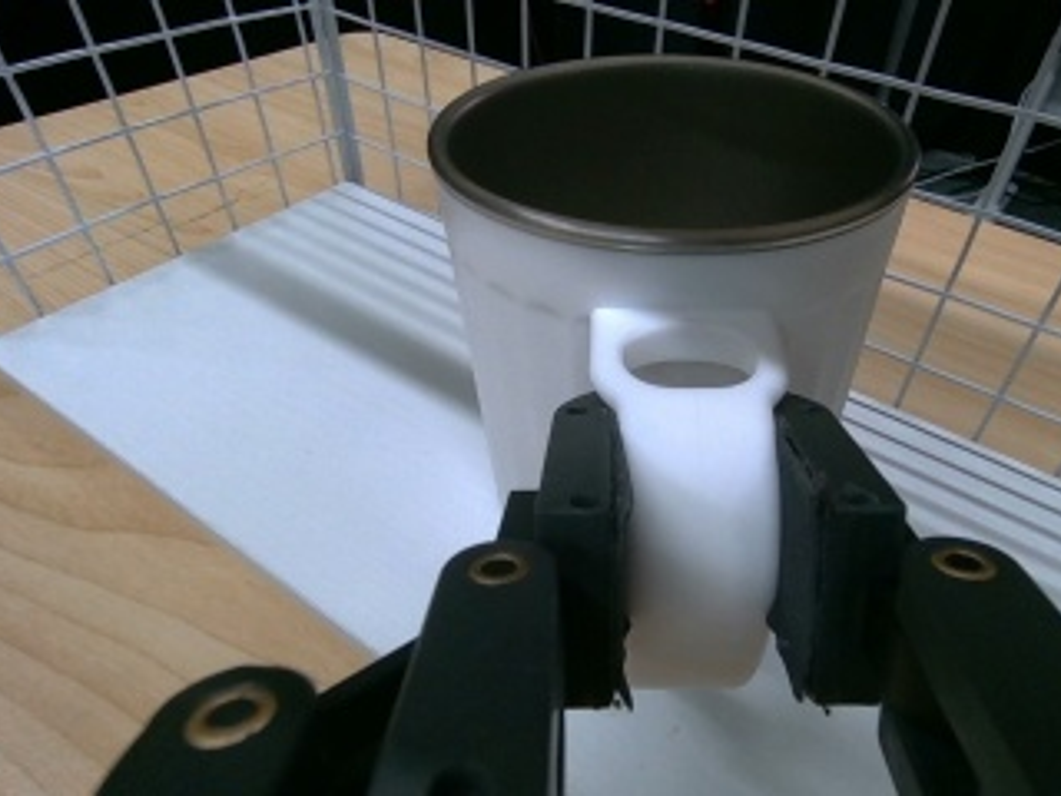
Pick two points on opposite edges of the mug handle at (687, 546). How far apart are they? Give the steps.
True size ≈ 4.8 cm
Endpoints: (687, 316), (687, 684)
Size in the image = 684 − 316 = 368 px
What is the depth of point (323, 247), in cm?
27.9
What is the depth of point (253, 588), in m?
0.188
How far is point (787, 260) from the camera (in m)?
0.095
